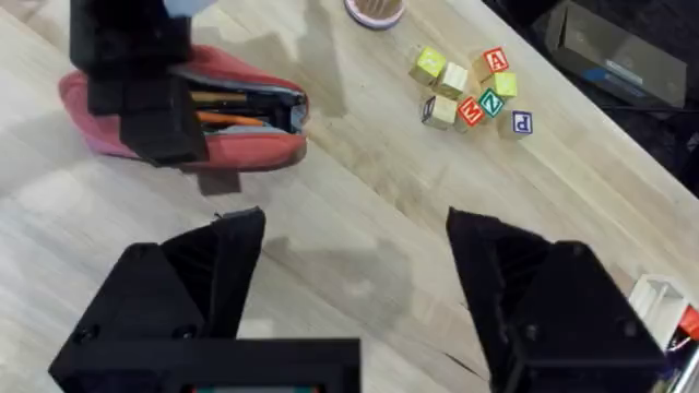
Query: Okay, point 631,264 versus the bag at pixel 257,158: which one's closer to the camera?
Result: The bag at pixel 257,158 sits closer.
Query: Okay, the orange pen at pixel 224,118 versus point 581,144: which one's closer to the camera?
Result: The orange pen at pixel 224,118 sits closer.
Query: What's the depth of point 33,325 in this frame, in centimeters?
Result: Point 33,325 sits about 37.8 cm away.
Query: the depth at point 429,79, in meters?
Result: It's about 0.498 m away.
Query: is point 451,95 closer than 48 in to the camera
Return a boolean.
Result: true
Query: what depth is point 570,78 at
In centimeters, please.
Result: That's 166.3 cm.
